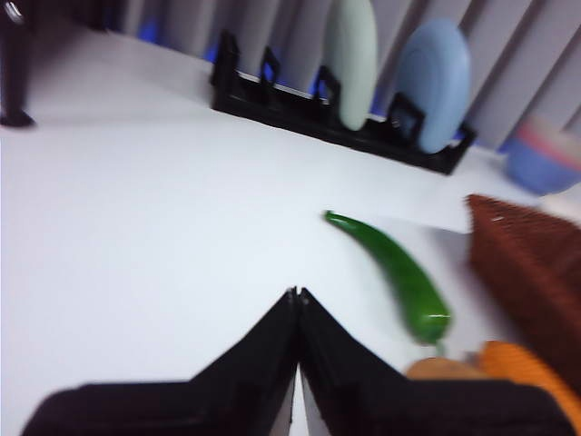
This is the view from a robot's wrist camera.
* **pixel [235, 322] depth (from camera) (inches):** 10.6
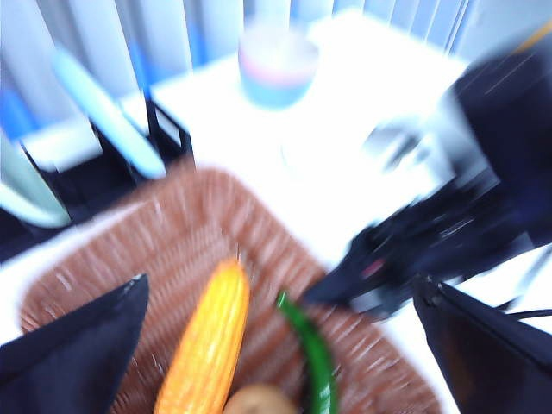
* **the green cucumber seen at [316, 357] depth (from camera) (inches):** 13.7
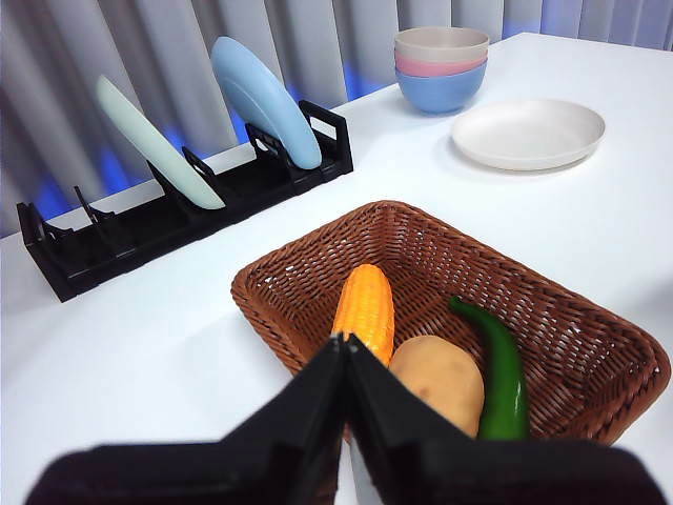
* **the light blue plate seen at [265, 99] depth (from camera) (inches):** 21.9
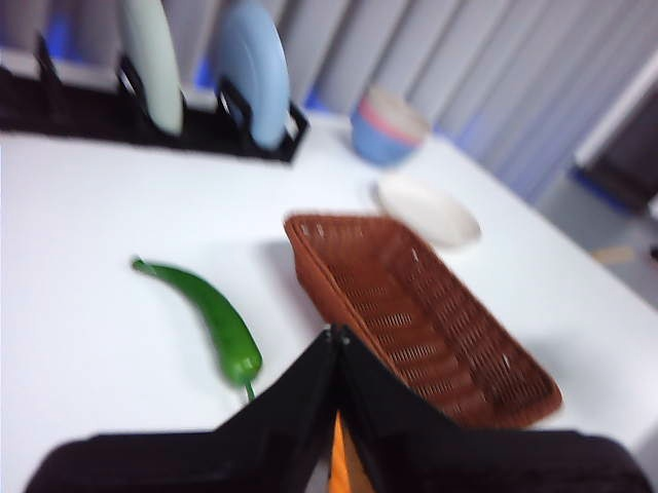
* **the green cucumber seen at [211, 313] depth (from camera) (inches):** 15.7
